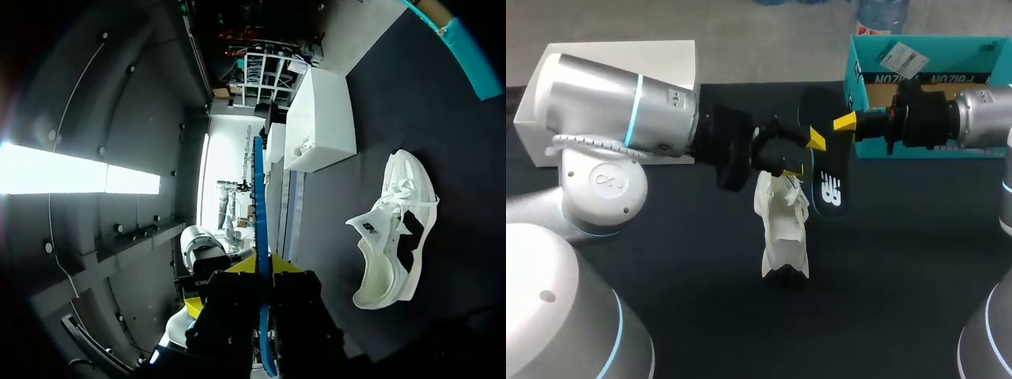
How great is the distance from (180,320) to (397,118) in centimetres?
83.5

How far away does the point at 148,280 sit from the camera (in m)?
2.931

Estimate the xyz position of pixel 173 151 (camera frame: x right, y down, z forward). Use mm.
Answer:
(-2674, -1228, 4177)

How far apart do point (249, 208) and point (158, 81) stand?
4119 millimetres

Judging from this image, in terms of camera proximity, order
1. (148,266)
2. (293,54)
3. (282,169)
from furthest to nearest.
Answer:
(148,266)
(293,54)
(282,169)

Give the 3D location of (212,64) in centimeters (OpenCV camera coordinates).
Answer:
(-105.5, -260.4, 244.4)

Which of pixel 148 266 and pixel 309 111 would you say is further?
pixel 148 266

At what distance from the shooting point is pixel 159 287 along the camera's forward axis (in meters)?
3.356

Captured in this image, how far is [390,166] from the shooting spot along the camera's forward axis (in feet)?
0.764

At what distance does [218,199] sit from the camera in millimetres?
1682

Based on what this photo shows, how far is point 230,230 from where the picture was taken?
5.141ft

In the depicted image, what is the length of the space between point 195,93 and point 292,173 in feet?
14.034

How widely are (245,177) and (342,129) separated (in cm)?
381.2

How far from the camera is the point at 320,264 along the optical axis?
0.598 meters

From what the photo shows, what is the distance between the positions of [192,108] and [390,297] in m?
5.921

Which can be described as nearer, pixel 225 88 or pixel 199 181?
pixel 225 88

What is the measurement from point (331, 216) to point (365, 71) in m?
0.512

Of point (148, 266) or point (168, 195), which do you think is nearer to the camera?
point (148, 266)

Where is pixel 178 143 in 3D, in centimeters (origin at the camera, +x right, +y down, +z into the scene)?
(-265.6, -156.4, 442.5)

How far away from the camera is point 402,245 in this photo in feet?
0.582

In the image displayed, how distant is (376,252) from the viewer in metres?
0.176

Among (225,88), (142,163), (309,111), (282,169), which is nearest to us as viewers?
(309,111)

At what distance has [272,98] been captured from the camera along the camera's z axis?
4084mm
